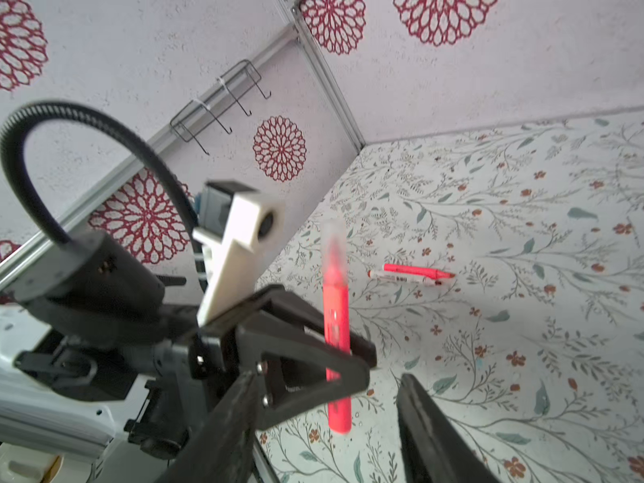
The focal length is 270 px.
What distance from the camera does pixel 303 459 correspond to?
36.4cm

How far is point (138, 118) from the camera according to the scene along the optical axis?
57.5cm

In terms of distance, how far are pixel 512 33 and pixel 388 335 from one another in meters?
0.544

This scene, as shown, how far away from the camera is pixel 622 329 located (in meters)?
0.265

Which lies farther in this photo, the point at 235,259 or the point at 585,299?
the point at 585,299

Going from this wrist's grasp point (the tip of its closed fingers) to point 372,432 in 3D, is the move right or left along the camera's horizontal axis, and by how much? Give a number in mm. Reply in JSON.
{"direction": "right", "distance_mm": 61}

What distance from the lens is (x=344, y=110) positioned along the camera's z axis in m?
0.856

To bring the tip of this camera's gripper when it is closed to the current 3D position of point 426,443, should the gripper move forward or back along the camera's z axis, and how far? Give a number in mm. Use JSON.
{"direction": "back", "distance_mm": 27}

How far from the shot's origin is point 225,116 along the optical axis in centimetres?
67.4

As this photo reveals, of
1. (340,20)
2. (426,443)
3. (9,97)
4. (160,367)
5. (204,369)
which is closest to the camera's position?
(426,443)

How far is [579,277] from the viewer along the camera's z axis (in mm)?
312

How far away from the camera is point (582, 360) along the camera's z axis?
268mm

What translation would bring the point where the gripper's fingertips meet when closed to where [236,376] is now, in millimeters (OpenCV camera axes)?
(-54, 30, 75)

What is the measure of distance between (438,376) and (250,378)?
0.316 metres

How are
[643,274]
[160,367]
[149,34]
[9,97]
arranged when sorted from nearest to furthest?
1. [160,367]
2. [643,274]
3. [9,97]
4. [149,34]

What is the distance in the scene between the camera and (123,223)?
0.593 m

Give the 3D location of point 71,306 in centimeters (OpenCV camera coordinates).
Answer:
(-14.8, 3.6, 16.4)

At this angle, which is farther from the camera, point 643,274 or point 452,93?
point 452,93

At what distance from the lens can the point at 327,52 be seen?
75.2 cm

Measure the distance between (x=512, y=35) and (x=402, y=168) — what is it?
0.300m

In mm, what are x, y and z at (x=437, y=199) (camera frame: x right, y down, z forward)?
(230, -79, 529)

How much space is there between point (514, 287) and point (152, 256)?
0.707m

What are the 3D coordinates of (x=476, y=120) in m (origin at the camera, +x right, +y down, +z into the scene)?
(0.361, -0.264, 0.613)

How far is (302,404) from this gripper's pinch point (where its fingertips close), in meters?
0.086

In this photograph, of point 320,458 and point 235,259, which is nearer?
point 235,259

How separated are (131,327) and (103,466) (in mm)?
643

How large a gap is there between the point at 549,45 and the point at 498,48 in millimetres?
79
